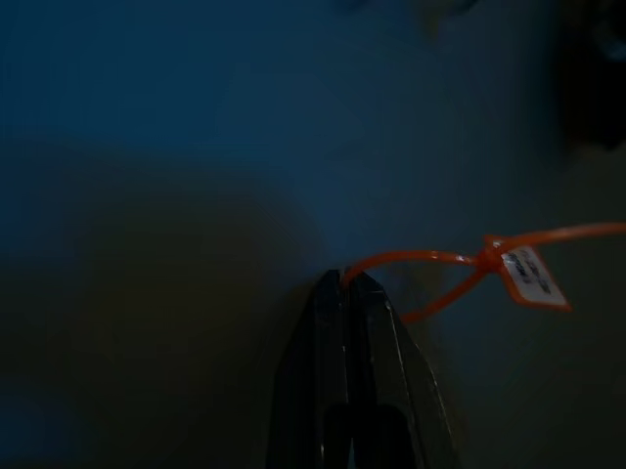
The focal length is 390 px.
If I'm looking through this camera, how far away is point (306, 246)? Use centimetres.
10.4 cm
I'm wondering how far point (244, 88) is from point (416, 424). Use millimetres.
77 mm
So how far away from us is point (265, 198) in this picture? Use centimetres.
9.6 cm
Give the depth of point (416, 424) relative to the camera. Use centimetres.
6.2 cm
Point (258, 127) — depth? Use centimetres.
9.2 cm
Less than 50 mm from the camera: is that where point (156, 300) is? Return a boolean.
false
